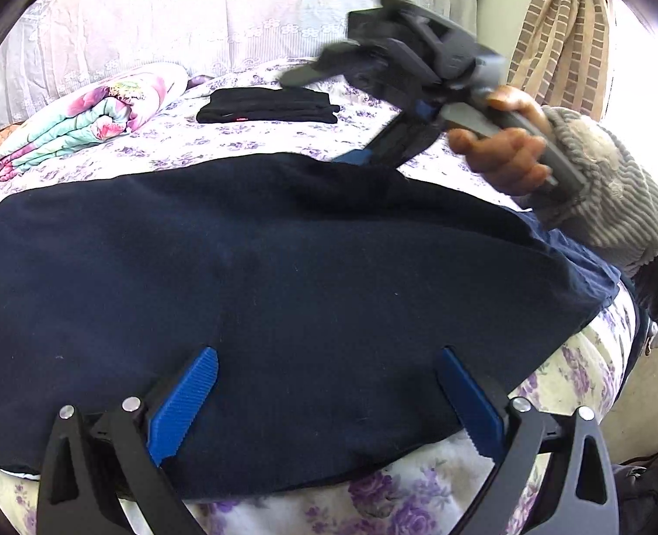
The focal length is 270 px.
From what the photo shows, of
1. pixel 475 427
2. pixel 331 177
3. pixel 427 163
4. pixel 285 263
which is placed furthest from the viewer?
pixel 427 163

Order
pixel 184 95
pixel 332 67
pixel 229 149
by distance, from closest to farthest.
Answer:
pixel 332 67 < pixel 229 149 < pixel 184 95

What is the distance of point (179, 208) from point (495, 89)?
227 mm

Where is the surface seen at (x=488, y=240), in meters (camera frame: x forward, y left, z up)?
(0.163, -0.111, 0.019)

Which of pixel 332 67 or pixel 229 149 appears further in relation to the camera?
pixel 229 149

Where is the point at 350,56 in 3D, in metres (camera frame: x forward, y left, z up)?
(0.102, -0.011, 0.105)

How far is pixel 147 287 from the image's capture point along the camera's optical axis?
11.2 centimetres

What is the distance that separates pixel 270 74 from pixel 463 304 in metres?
0.75

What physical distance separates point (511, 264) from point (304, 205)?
14.7 cm

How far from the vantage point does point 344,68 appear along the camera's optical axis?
106 millimetres

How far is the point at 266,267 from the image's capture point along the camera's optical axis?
136 mm

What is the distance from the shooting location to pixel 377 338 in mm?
116

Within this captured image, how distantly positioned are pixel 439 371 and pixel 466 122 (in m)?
0.15

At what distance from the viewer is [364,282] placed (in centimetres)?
13.6

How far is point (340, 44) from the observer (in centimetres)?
9.8

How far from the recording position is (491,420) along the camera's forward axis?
0.06m

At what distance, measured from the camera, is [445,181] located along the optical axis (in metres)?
0.33

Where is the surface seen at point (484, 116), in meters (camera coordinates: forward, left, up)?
(0.132, -0.100, 0.098)

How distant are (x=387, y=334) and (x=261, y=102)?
53.6cm

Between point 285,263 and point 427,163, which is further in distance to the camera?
point 427,163

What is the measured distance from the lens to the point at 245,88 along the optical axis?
1.745ft

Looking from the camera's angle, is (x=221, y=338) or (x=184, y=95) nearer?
(x=221, y=338)

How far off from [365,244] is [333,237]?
1.9cm
